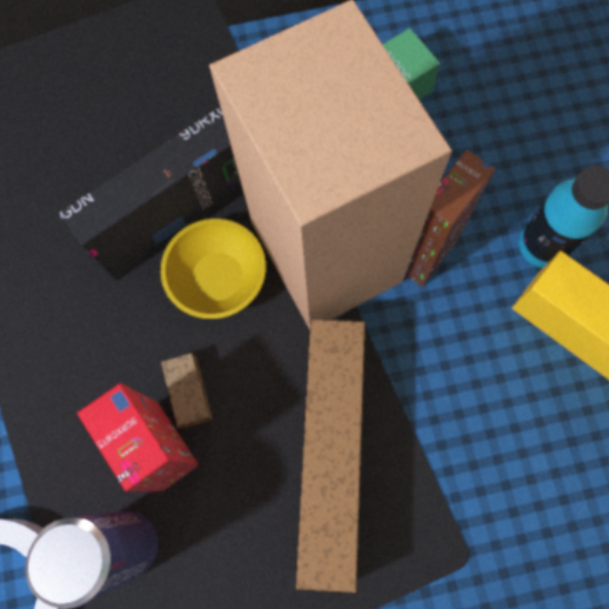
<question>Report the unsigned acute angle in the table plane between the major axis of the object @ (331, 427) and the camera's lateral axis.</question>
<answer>87°</answer>
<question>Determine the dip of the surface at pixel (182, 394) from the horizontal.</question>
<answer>0°</answer>
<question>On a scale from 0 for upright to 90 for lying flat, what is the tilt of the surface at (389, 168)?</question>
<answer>90°</answer>
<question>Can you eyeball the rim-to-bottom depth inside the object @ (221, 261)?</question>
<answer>25 millimeters</answer>
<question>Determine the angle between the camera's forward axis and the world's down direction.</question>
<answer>15°</answer>
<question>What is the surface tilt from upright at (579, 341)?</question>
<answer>0°</answer>
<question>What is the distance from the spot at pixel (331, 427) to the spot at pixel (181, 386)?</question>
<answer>133 millimeters</answer>
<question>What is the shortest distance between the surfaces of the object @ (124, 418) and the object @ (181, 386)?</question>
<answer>5 millimeters</answer>
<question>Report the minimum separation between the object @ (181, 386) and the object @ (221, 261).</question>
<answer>31 millimeters</answer>
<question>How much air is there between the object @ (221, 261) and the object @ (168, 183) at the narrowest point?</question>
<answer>9 millimeters</answer>
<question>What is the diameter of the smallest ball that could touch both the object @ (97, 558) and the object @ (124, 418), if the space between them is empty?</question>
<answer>24 millimeters</answer>
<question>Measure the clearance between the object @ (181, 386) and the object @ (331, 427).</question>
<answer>80 millimeters</answer>
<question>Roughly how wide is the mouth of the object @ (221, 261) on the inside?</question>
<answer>82 millimeters</answer>
